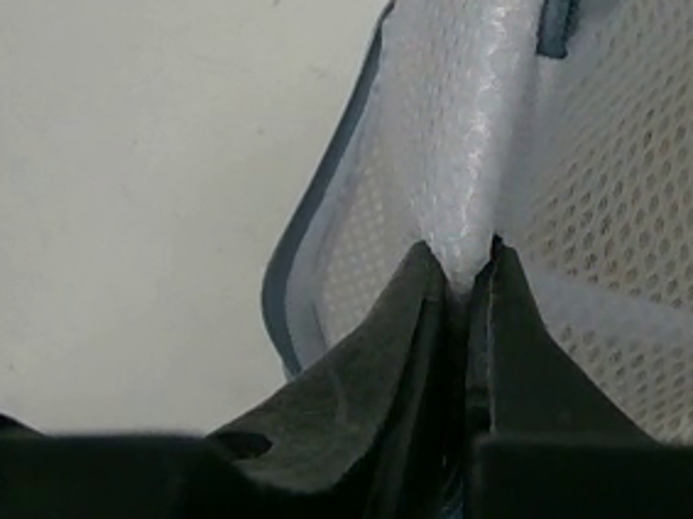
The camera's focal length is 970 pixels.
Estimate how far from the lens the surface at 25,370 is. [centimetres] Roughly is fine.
47 centimetres

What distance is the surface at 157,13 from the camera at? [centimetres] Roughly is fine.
39 centimetres

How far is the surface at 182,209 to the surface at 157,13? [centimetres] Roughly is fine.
8 centimetres

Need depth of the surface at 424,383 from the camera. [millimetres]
96 millimetres

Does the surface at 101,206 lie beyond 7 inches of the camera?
Yep

